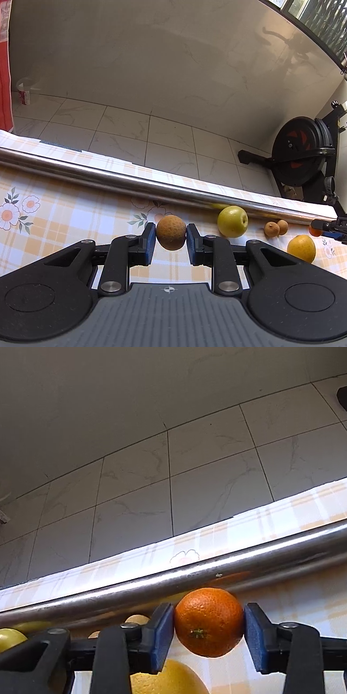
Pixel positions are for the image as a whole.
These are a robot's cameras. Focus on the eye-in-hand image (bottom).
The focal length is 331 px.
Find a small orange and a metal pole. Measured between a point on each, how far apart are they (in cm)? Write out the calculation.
Small orange: at (208, 621), depth ≈ 12.3 cm
Metal pole: at (296, 548), depth ≈ 20.3 cm
Difference in the image plane ≈ 6.1 cm
Depth difference = 20.3 - 12.3 = 8.0 cm
Distance = √(difference in the image plane² + depth difference²) = √(6.1² + 8.0²) = 10.1 cm
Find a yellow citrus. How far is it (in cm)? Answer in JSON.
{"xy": [173, 684], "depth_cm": 15.4}
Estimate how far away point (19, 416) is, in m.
1.095
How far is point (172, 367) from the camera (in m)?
1.046
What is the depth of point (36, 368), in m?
0.959
